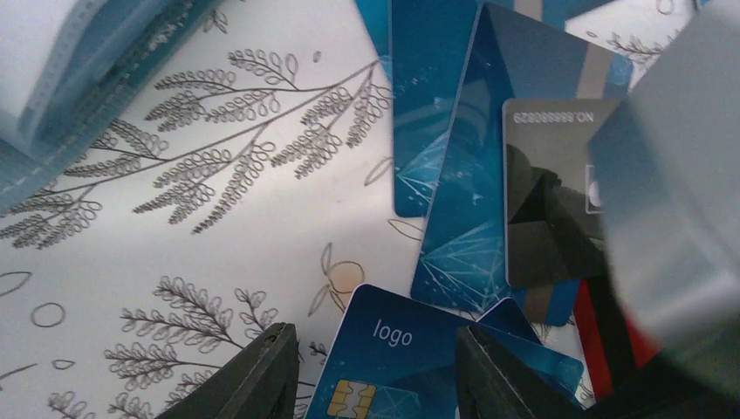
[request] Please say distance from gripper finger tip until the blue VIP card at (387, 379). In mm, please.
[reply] The fingertips are 12 millimetres from the blue VIP card at (387, 379).
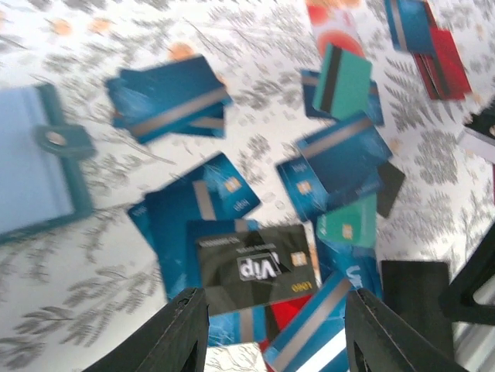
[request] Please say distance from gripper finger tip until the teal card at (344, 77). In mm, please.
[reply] The fingertips are 288 millimetres from the teal card at (344, 77).
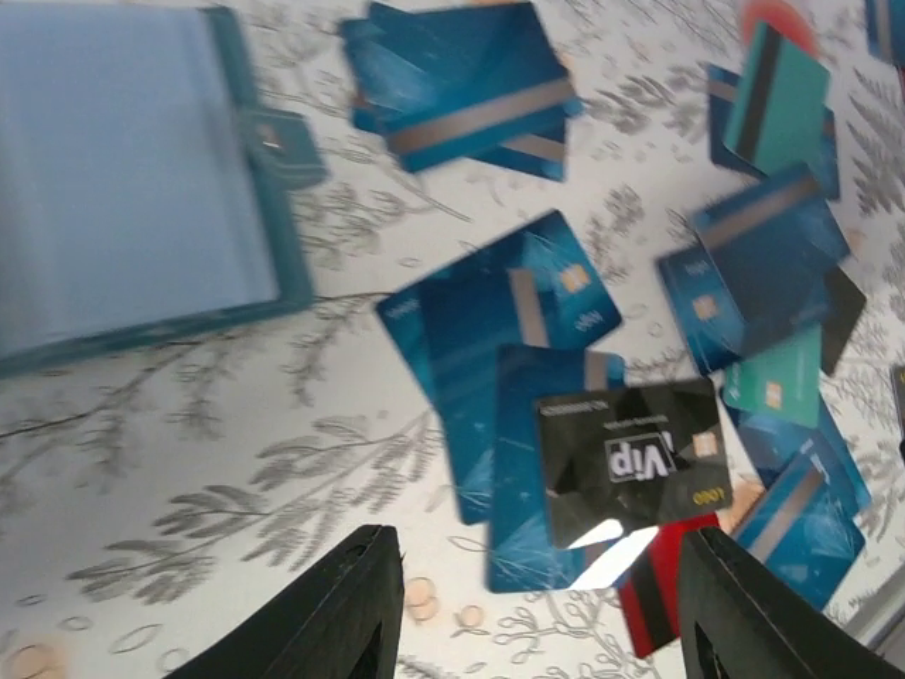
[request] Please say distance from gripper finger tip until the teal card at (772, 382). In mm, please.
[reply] The fingertips are 206 millimetres from the teal card at (772, 382).
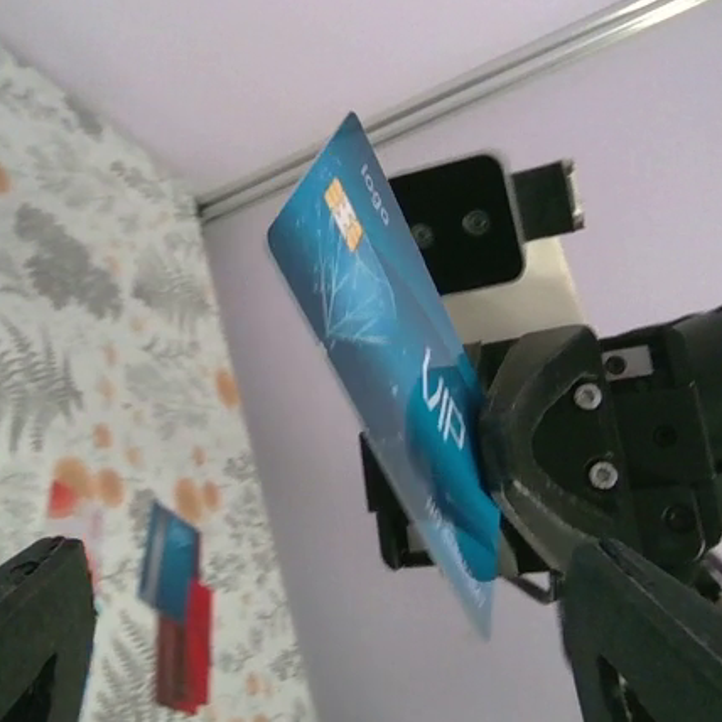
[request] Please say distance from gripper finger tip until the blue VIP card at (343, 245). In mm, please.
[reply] The fingertips are 53 millimetres from the blue VIP card at (343, 245).
